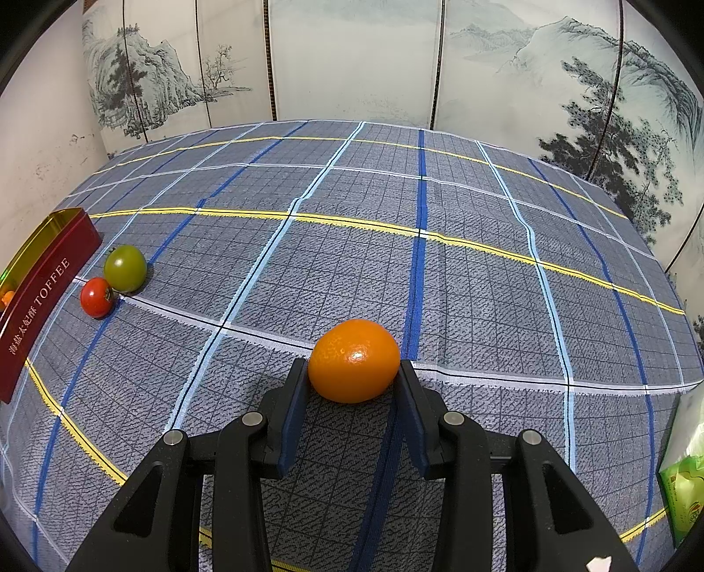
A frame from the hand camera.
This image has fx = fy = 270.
estimated depth of the small green tomato at pixel (126, 267) (cm):
14.2
the checked cloth at pixel (352, 247)/the orange mandarin at pixel (353, 361) farther from lens:
checked cloth
the spot at (474, 297) z distance from camera (cm):
15.7
camera-to-spot at (421, 507) distance (cm):
8.5
spatial distance the spot at (358, 516) to the checked cloth at pixel (352, 247) (cm):
16.1
